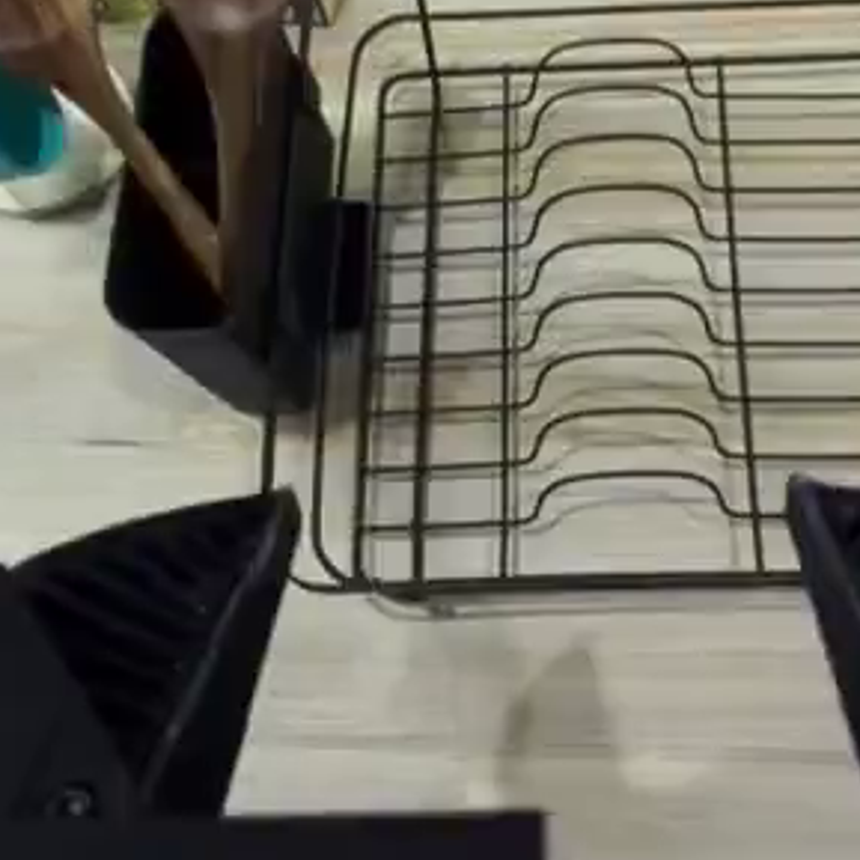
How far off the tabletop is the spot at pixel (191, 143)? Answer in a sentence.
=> Relative to the tabletop, the height of the spot at pixel (191, 143) is 88 mm.
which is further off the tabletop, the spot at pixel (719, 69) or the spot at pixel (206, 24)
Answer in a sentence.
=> The one that's higher is the spot at pixel (206, 24).
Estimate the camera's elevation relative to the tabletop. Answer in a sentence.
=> The camera is 471 mm above the tabletop.
